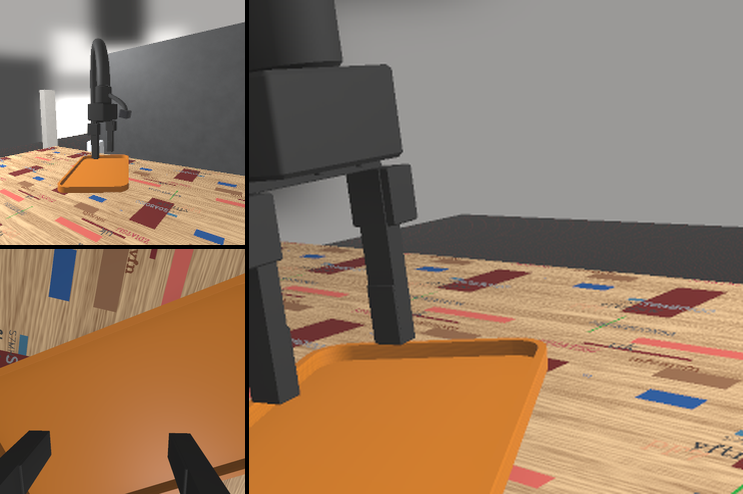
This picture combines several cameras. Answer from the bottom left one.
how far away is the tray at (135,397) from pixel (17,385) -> I'd say 4.6in.
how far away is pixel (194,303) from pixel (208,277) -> I'd say 1.0in.
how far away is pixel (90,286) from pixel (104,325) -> I'd say 1.4in.
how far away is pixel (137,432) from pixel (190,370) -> I'd say 3.3in.
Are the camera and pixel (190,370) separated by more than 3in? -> yes
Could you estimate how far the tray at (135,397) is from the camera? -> Its depth is about 6.9in.
